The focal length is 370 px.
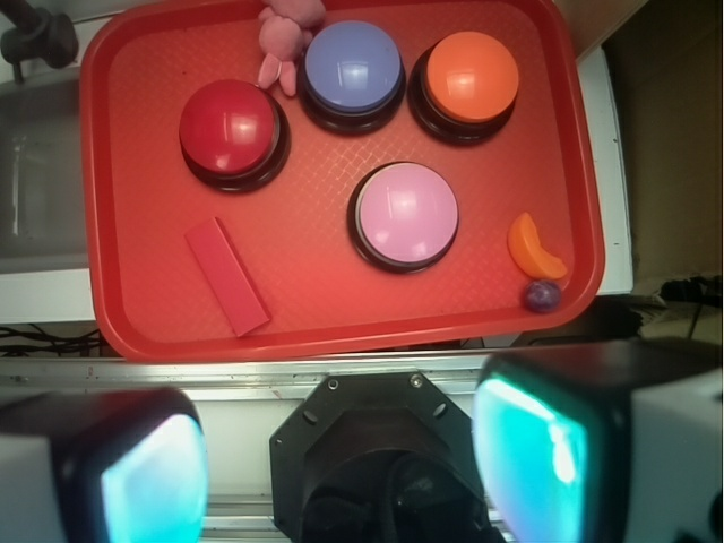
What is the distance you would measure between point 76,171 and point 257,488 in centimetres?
31.0

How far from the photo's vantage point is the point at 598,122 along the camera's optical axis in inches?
12.97

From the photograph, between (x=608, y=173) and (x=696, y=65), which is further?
(x=608, y=173)

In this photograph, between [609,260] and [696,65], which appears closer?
[696,65]

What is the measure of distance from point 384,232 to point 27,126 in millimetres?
335

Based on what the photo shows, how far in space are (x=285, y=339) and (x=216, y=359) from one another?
56 mm

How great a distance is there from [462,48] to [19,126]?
0.39 m

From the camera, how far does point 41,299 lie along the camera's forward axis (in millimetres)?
306

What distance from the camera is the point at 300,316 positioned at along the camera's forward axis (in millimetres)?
303

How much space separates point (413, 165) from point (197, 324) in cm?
21.1

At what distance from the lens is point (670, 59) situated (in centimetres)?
26.7

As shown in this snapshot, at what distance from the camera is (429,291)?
308mm

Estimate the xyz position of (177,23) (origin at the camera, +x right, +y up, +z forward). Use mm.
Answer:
(-143, 218, 302)

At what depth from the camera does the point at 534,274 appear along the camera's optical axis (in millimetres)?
306

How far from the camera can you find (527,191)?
31.5 cm

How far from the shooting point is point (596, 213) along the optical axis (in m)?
0.30

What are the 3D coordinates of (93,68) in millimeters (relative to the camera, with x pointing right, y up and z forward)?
(-212, 176, 294)

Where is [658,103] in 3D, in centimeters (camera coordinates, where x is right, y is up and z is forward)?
(26.8, 14.7, 28.8)

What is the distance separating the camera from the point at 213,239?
294mm

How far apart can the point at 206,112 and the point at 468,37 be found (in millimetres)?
209
